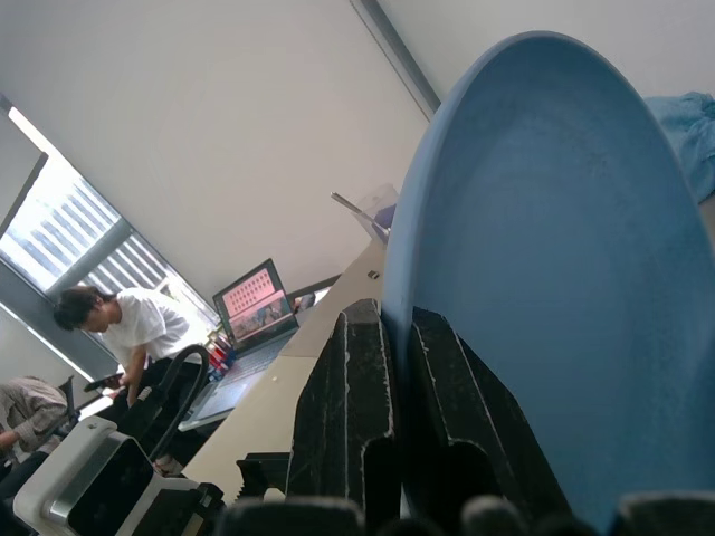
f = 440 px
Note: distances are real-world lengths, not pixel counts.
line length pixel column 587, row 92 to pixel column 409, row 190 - 4.3in.
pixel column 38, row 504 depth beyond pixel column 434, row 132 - 3.2in.
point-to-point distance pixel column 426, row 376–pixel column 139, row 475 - 7.9in.
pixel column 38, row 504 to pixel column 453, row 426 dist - 7.8in.
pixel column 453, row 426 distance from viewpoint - 2.4in.
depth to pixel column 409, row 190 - 3.6in.
